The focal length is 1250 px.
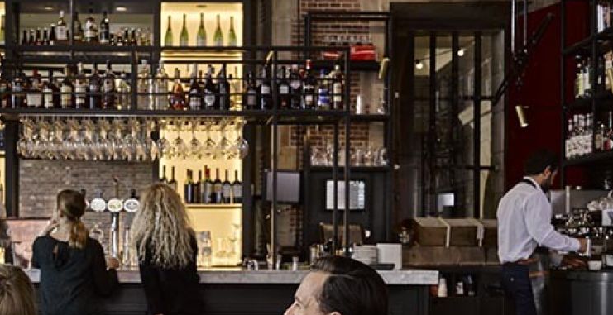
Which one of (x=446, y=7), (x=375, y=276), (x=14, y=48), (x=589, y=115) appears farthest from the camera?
(x=446, y=7)

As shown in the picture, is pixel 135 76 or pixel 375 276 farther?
pixel 135 76

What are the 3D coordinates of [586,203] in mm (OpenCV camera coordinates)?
(2109, 356, 9712)

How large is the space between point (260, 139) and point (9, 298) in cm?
759

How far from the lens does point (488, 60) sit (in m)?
13.0

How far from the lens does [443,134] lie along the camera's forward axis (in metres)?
13.3

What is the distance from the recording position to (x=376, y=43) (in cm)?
1150

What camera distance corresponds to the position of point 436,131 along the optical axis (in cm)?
1335

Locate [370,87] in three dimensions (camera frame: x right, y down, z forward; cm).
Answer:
(57, -63, 1143)

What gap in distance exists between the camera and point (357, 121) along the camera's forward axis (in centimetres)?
1119

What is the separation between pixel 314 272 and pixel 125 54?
317 inches

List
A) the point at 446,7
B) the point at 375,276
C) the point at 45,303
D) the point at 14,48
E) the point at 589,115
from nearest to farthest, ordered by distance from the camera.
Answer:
the point at 375,276 → the point at 45,303 → the point at 14,48 → the point at 589,115 → the point at 446,7

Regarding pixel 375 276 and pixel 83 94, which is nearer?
pixel 375 276

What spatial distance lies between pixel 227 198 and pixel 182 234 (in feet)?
13.1

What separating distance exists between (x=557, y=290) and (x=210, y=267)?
269 cm

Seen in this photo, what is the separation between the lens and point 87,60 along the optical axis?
10.7 m

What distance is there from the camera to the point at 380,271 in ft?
25.2

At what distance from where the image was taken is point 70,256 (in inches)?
278

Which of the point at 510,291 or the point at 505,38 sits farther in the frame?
the point at 505,38

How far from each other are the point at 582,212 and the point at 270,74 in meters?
2.60

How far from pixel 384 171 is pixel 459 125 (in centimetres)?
236

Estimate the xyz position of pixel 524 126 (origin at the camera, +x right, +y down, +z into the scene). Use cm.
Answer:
(186, -27, 1102)

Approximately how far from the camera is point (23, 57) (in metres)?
10.8
